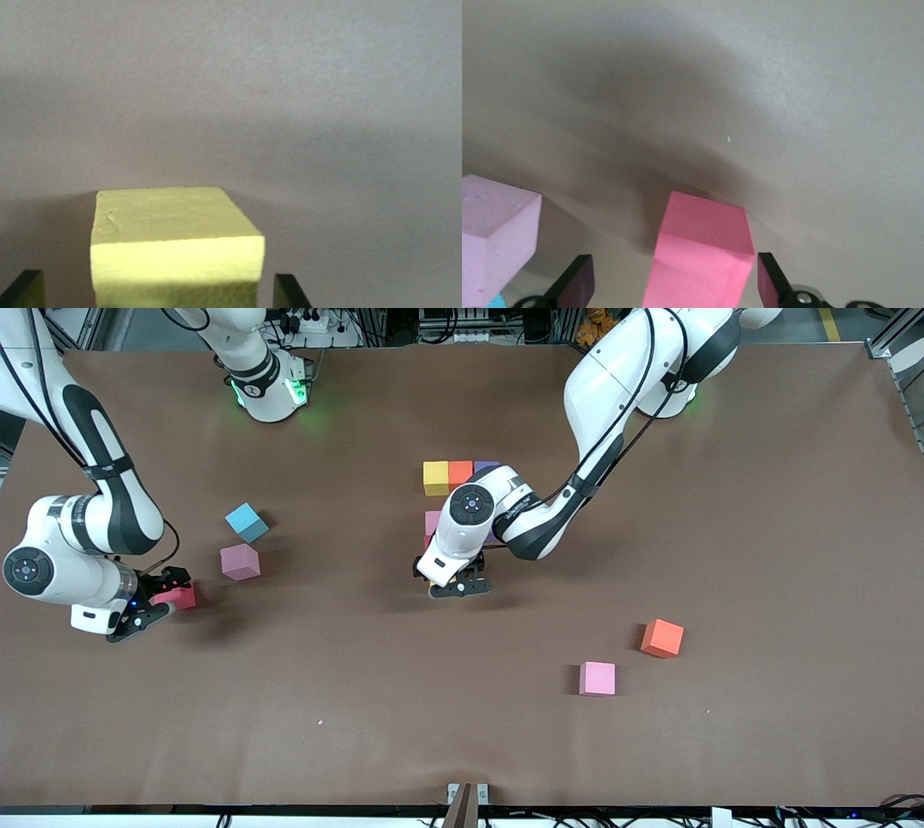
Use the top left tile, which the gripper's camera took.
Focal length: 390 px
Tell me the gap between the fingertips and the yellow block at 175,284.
Roughly 0.042 metres.
